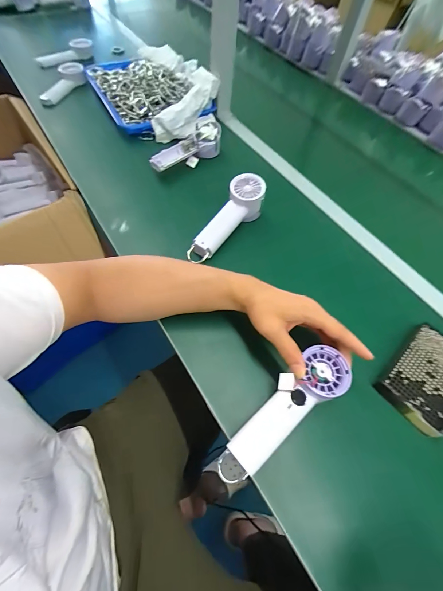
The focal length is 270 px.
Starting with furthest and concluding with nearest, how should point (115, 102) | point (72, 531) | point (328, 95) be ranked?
point (328, 95) > point (115, 102) > point (72, 531)

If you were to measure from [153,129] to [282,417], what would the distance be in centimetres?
66.3

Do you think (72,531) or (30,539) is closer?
(30,539)

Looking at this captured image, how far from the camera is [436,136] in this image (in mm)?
726

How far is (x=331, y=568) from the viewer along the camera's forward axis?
40.6 cm

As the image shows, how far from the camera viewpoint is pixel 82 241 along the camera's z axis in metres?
0.566

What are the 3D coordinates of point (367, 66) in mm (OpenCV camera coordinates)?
(451, -708, 833)

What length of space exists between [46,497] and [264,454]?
9.34 inches

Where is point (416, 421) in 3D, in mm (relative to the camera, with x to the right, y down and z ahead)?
(254, 164, 351)

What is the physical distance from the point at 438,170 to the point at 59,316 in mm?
1008

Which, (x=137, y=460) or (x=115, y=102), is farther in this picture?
(x=115, y=102)

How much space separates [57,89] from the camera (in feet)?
2.549

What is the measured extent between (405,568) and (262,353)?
0.344 m

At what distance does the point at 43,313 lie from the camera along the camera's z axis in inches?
11.62

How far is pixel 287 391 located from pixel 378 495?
29.5cm

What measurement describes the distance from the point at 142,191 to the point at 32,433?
0.674 metres

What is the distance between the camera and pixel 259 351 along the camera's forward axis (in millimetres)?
415

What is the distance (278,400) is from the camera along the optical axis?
327 mm

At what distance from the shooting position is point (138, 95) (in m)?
0.657

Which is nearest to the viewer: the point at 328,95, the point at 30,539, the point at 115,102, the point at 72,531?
the point at 30,539

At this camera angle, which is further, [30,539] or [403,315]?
[403,315]

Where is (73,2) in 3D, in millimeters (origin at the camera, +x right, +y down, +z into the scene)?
(-533, -1055, 971)

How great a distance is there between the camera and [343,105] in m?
0.902
